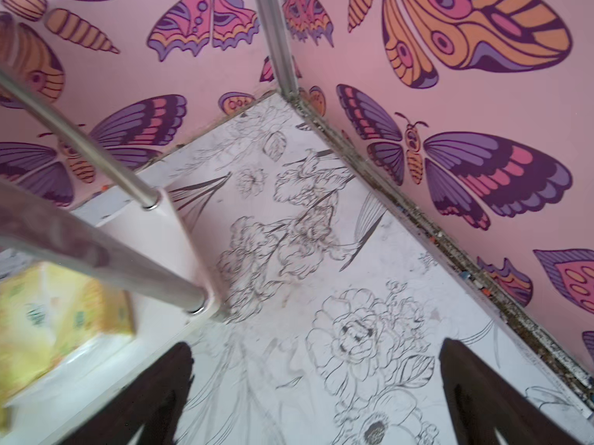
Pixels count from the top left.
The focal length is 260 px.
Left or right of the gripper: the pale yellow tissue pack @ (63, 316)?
Left
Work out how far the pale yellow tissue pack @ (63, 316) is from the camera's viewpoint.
~0.254 m
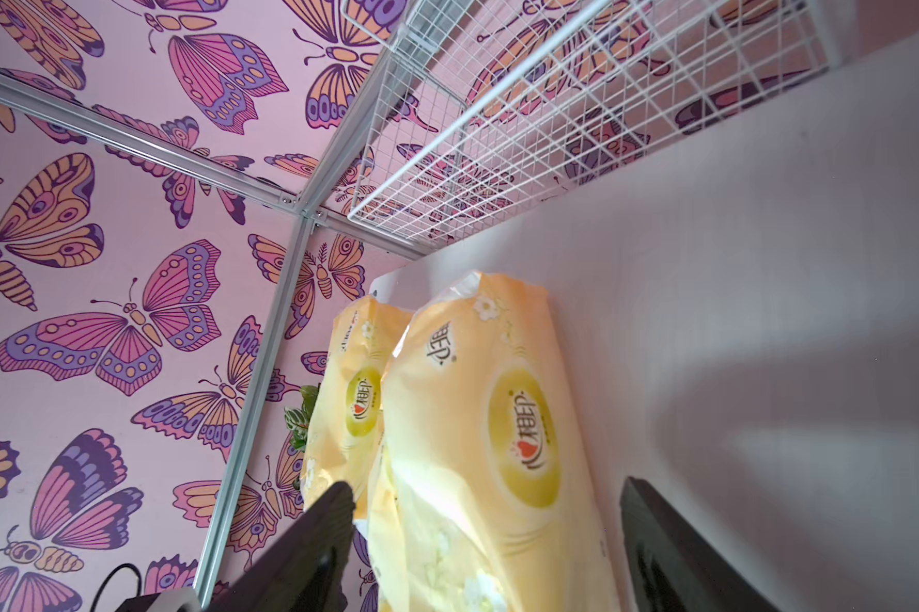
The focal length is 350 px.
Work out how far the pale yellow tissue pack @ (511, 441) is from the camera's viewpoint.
~0.107 m
